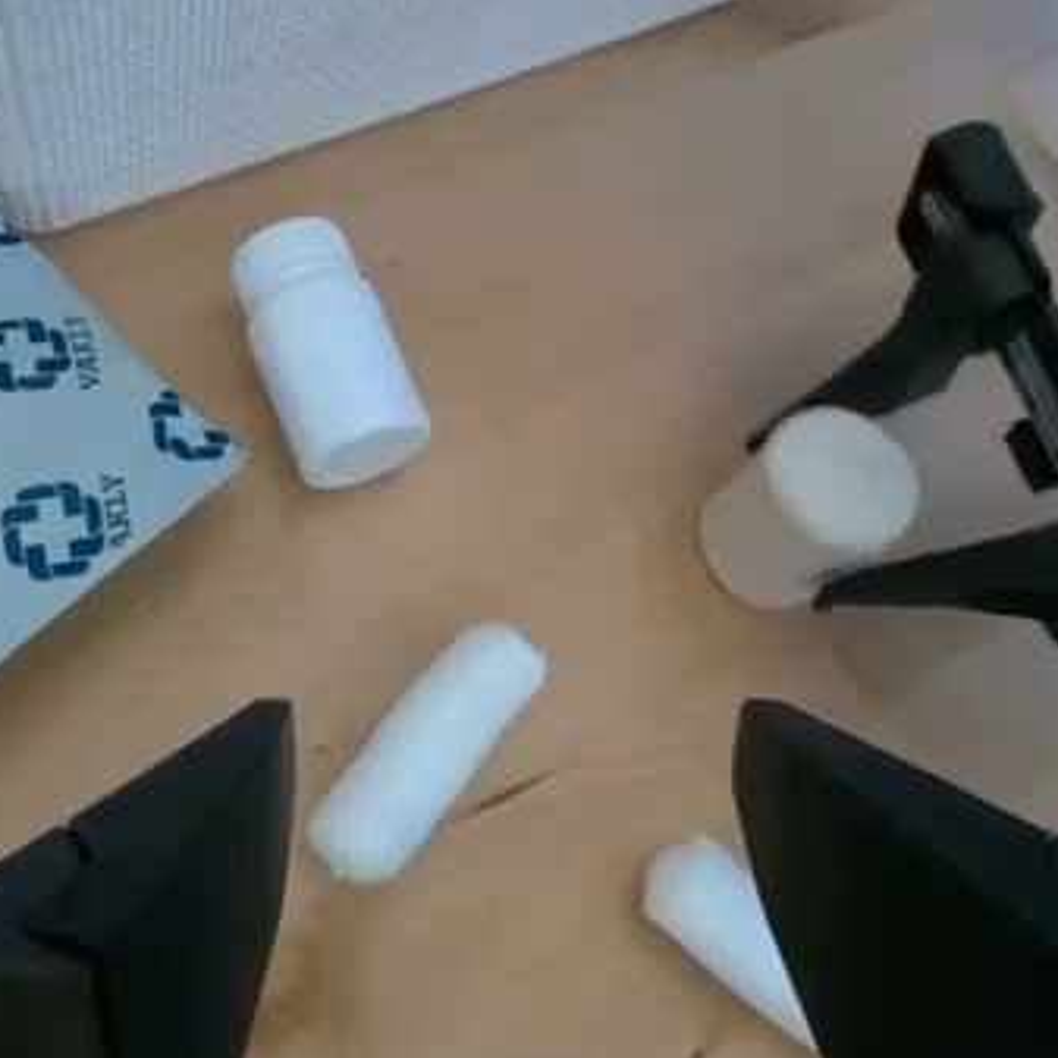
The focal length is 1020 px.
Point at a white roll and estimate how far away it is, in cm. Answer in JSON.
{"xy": [419, 761], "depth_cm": 26.5}
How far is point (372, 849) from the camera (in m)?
0.26
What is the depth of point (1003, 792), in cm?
34.1
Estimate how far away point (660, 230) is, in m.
0.38
